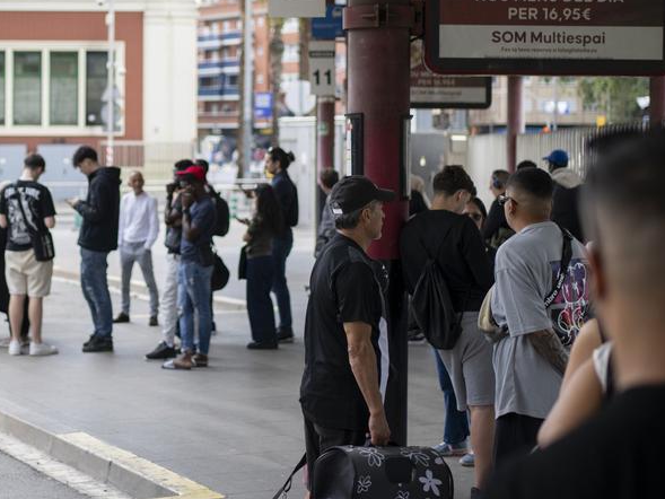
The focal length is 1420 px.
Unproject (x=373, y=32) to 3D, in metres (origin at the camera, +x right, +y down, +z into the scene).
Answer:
(0.21, -1.10, 7.19)

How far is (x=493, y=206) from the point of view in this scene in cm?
1178

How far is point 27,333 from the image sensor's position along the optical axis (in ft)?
49.0

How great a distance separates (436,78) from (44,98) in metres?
35.8

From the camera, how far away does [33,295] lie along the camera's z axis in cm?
1414

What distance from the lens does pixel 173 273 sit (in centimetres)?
1348

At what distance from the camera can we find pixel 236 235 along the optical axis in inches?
1413

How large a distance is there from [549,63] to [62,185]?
39.7 meters

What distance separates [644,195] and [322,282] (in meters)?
3.93

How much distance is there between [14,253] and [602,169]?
496 inches

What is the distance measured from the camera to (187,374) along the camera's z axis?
42.3ft

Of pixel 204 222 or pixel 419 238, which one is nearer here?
pixel 419 238

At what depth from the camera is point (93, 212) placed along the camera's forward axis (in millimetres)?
14173

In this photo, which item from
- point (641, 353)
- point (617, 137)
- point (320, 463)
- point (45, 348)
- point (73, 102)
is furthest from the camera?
point (73, 102)

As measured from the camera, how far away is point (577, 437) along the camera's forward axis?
1.87 meters

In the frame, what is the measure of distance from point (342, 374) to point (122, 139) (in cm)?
4545

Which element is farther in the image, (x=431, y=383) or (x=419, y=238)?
(x=431, y=383)

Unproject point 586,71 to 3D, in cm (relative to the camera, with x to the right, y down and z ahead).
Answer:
(124, -87, 694)

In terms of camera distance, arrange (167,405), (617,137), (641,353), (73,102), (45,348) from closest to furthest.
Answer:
(641,353) → (617,137) → (167,405) → (45,348) → (73,102)

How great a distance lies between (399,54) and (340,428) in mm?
2185

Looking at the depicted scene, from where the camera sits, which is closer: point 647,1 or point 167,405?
point 647,1

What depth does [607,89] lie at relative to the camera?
2476 inches

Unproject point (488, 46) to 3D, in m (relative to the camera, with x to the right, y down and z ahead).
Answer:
(0.77, -1.00, 6.99)
